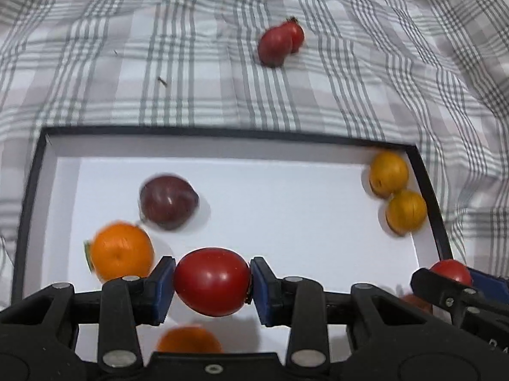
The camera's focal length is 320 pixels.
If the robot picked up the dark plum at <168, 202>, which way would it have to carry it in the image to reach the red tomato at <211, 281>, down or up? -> down
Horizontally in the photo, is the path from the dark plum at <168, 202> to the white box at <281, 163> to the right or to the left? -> right
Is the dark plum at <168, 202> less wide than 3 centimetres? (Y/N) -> N
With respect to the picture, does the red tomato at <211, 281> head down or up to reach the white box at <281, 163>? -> up
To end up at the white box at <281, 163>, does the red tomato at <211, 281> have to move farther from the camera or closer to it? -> farther
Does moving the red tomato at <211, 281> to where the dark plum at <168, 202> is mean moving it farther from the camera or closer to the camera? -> farther
